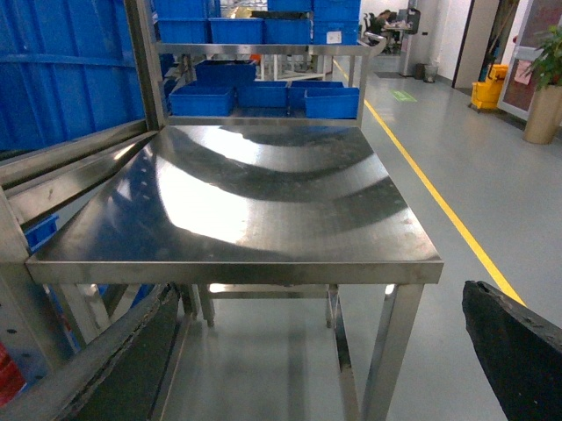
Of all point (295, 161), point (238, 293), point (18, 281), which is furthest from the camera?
point (238, 293)

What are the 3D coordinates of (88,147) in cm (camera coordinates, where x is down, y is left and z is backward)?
(-13.6, 38.3, -67.6)

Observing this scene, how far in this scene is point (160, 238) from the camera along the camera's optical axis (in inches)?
19.57

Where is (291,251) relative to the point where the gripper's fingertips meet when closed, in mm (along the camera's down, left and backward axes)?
(21, 4, -372)

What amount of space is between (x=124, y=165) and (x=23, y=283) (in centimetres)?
37.3

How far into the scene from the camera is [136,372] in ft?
0.245

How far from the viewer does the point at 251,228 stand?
0.524 meters

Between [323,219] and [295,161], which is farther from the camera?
[295,161]

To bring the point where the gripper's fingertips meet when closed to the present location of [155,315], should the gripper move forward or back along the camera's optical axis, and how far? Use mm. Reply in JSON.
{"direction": "back", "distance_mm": 19}

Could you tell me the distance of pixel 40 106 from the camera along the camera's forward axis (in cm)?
67.4

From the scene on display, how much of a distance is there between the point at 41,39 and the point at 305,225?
1.912ft

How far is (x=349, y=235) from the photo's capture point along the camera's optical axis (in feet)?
1.662

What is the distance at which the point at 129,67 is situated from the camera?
92.2 centimetres

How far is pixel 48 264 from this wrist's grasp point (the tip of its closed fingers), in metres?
0.462

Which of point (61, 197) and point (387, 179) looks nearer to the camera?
point (61, 197)

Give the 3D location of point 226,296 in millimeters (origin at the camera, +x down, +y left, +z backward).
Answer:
(281, 218, -1272)

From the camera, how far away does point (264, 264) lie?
44.9 cm

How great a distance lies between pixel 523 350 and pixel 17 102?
0.869 metres

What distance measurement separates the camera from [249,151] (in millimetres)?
816

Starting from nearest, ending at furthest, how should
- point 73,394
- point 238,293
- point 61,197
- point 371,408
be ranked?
1. point 73,394
2. point 61,197
3. point 371,408
4. point 238,293

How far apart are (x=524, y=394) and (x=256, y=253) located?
40.1 cm

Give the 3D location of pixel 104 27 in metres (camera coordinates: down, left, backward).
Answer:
(-0.445, 0.424, -0.815)

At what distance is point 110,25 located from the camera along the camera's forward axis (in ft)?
2.736

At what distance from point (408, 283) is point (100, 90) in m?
0.780

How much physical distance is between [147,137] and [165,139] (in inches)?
1.77

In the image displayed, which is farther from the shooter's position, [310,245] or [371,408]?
[371,408]

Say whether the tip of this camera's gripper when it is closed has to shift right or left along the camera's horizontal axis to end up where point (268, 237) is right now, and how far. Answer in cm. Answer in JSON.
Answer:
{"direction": "left", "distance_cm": 3.6}
